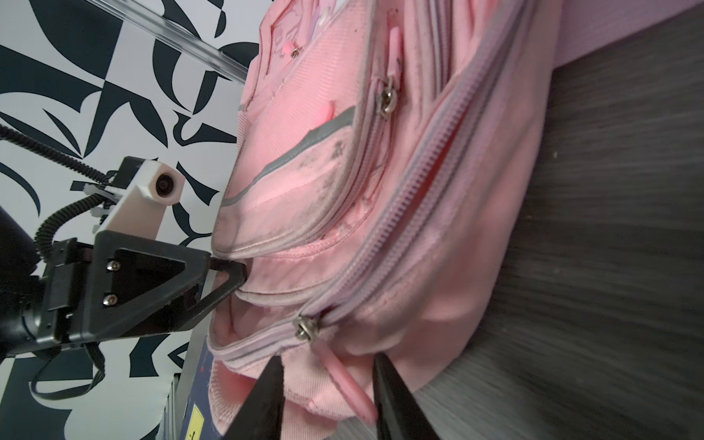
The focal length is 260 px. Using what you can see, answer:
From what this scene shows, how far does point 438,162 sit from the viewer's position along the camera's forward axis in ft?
0.254

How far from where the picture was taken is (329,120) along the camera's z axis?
0.129m

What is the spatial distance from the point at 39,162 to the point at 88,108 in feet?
0.436

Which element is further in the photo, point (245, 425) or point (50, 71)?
point (50, 71)

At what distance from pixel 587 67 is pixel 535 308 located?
0.087 meters

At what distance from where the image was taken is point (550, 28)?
9.5 cm

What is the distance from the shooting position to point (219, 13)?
0.488 meters

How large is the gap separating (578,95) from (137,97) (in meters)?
0.741

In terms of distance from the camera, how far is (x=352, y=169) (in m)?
0.113

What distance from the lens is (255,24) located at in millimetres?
493

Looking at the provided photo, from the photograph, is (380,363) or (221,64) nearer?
(380,363)

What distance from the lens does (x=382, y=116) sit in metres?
0.116

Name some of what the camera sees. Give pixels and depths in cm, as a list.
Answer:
- metal slider (306, 329): 9.2 cm

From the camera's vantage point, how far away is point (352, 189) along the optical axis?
0.117 meters

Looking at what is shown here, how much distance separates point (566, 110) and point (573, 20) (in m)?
0.035

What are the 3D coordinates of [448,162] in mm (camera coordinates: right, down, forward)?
(28, -16, 78)

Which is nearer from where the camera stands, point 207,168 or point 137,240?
point 137,240

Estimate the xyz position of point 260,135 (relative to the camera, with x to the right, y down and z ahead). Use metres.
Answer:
(-0.088, -0.074, 0.239)
